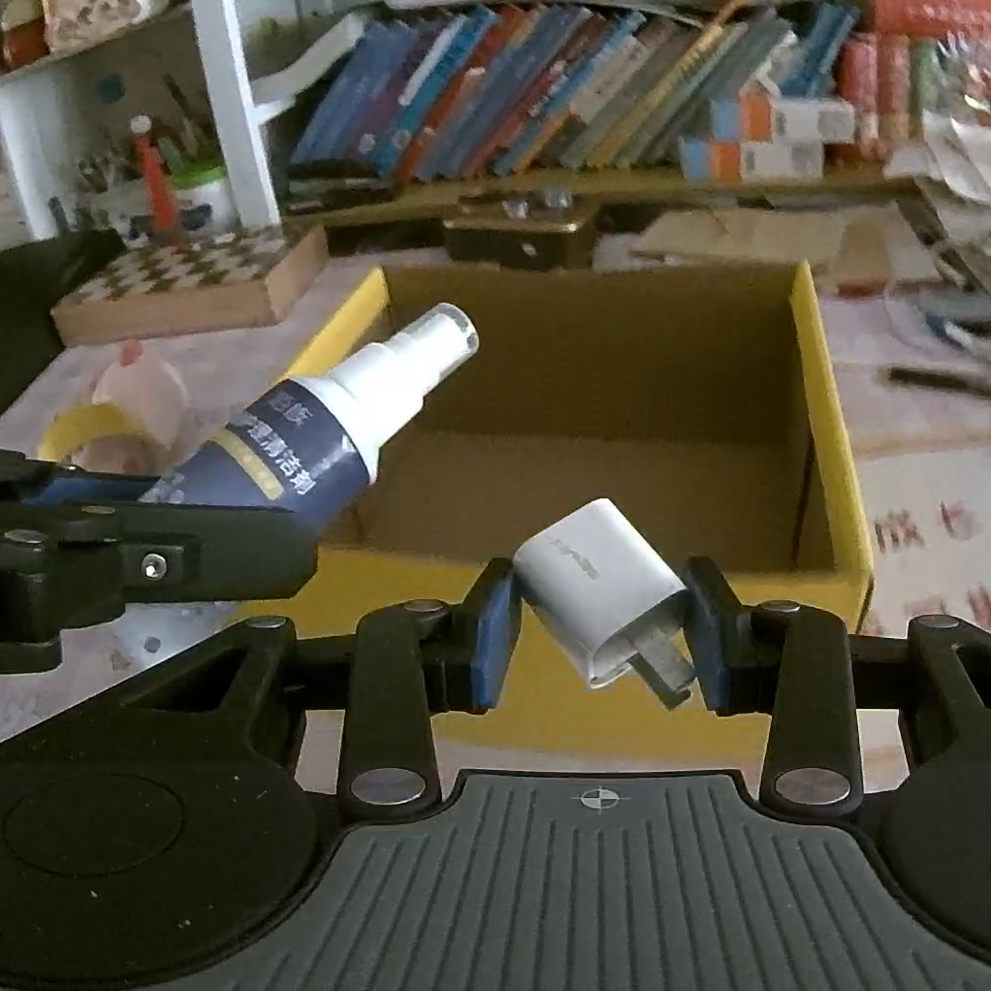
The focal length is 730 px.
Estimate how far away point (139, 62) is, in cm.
83.7
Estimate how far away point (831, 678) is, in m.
0.08
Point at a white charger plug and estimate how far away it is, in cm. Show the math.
Location: (606, 585)
Edge pixels: (553, 524), (684, 699)
Span in pixels = √((684 - 553)² + (699 - 524)²) = 219 px
Physical span ≈ 4.2 cm
Depth = focal length × physical span / span in pixels = 730 × 4.2 / 219 = 14.0 cm
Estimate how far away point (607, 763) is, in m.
0.27
